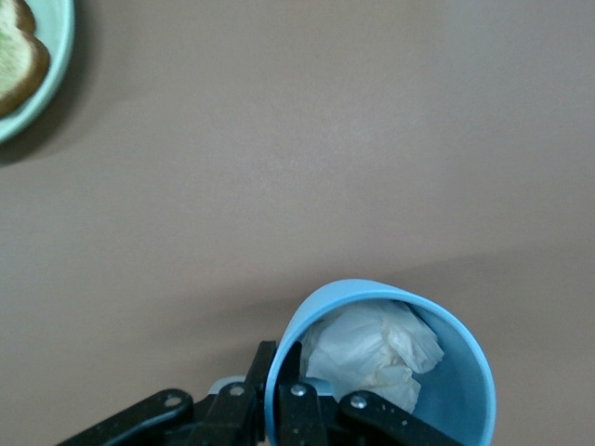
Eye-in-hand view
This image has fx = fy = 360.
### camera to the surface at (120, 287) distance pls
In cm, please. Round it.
26 cm

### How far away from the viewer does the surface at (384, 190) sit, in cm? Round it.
25 cm

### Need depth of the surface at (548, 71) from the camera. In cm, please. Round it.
25 cm

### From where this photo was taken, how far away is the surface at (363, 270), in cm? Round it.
26 cm

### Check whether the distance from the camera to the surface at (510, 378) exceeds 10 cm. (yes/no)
yes

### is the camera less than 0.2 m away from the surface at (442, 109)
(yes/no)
no

